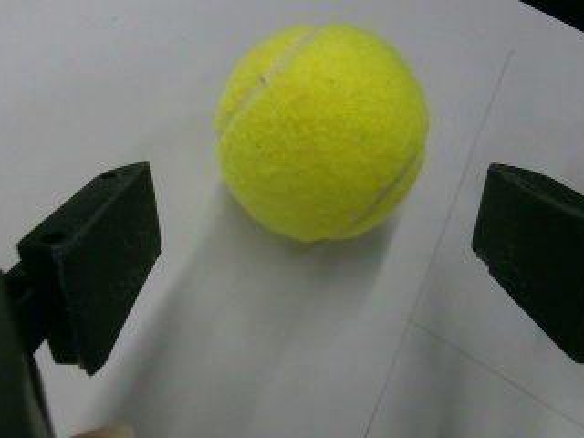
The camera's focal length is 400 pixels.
<question>Work out how far the surface at (125, 143) is from the camera's viewpoint.</question>
<answer>About 151 mm.</answer>
<question>Nearer to camera: the surface at (156, 389), or the surface at (101, 114)?</question>
<answer>The surface at (156, 389).</answer>
<question>What's the camera's distance to the ball seen at (322, 134)?</question>
<answer>About 98 mm.</answer>
<question>what depth is the surface at (166, 188) at</question>
<answer>About 146 mm.</answer>
<question>What is the distance between the camera and the surface at (258, 121)?</question>
<answer>About 102 mm.</answer>
<question>Determine whether the surface at (482, 115) or the surface at (208, 389) is closer to the camera.</question>
<answer>The surface at (208, 389).</answer>
